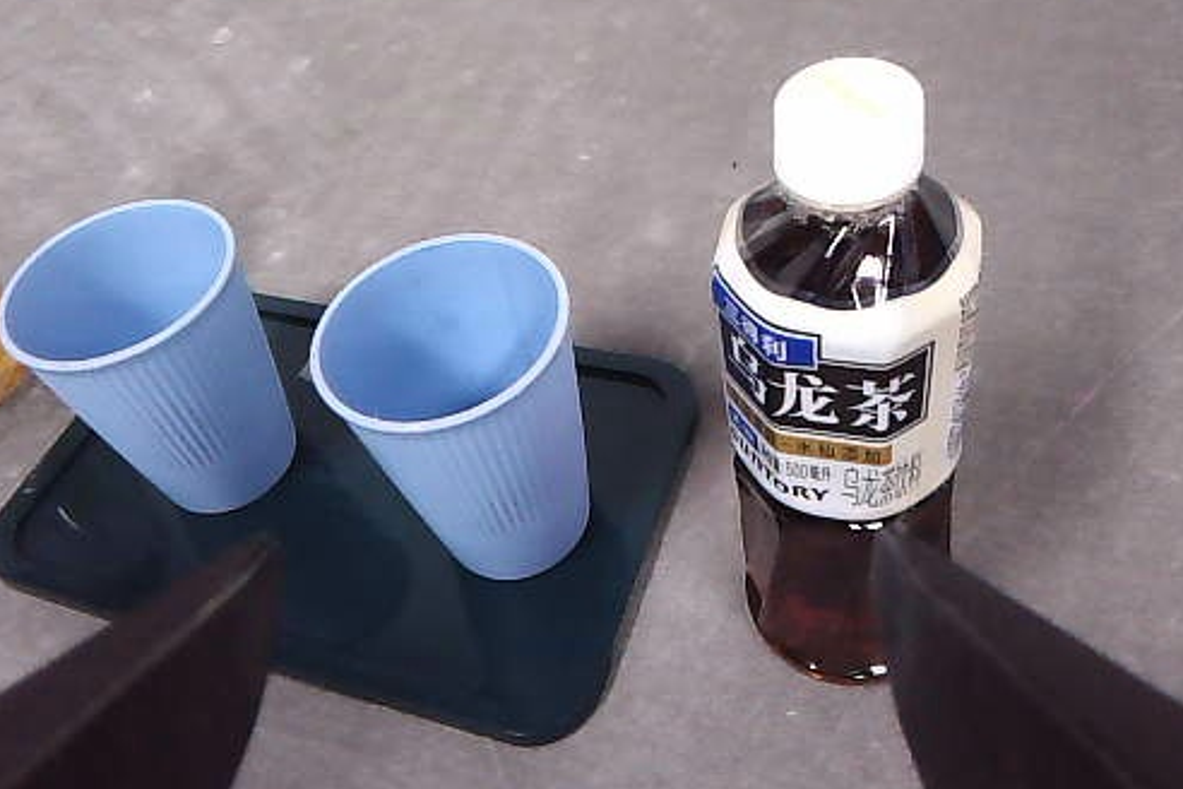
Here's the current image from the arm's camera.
the bottle at x=847, y=260 aperture needed (mm) = 55
the white cap at x=847, y=111 width (real) (mm) = 29
